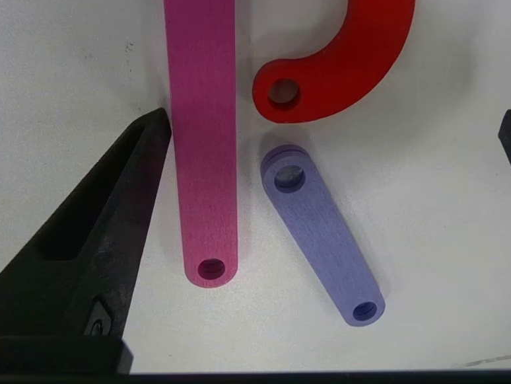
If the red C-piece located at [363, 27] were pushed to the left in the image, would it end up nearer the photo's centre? yes
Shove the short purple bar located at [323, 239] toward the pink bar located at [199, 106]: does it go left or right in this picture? left
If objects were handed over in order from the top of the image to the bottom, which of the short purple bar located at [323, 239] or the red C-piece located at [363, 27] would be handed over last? the short purple bar
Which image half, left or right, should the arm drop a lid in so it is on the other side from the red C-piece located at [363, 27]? left
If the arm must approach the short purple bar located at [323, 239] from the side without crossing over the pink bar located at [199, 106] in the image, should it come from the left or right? right
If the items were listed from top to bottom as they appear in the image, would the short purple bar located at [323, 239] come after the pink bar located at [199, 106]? yes
